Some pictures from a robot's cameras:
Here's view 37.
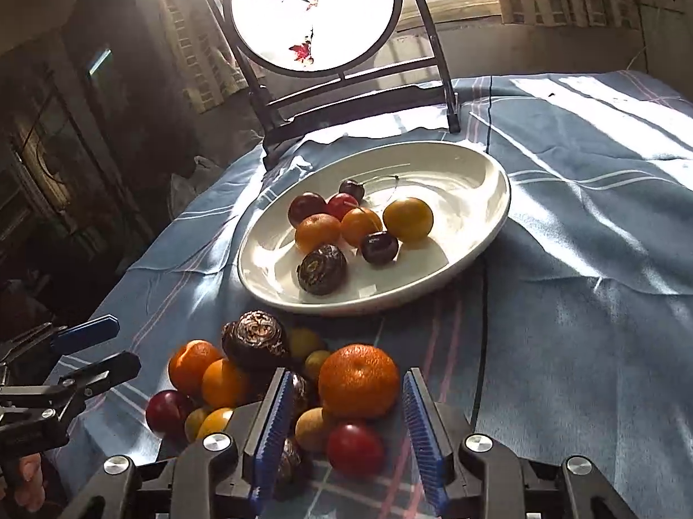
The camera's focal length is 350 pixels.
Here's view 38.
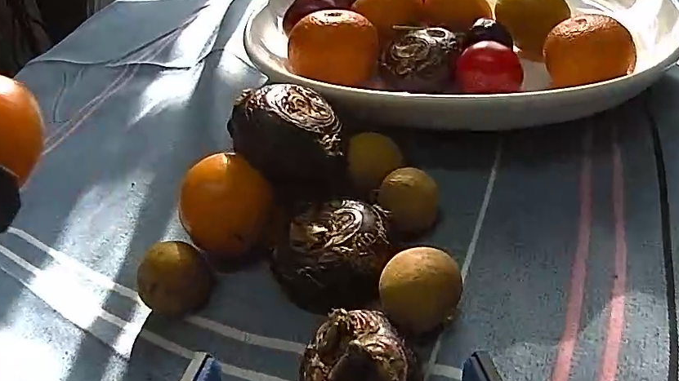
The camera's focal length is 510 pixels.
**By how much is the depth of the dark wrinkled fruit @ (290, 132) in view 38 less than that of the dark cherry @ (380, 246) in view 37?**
0.095 m

